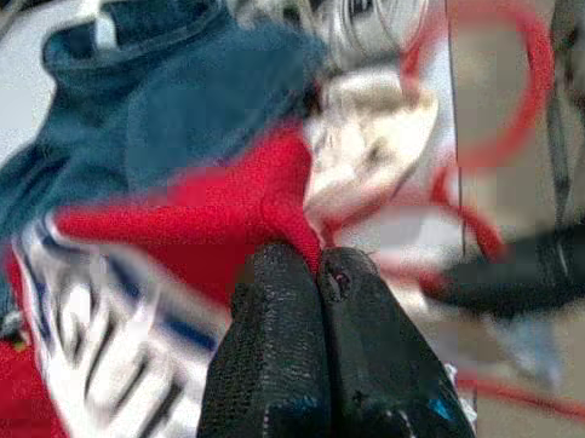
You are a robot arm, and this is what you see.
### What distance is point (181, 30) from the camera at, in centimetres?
Roughly 39 centimetres.

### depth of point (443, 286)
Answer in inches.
Roughly 8 inches from the viewpoint.

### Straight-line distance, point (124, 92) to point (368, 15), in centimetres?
They're about 21 centimetres apart.

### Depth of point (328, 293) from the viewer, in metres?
Maybe 0.07 metres.

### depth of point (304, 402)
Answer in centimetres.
It's roughly 6 centimetres from the lens.

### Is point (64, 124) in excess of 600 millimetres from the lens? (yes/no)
No.

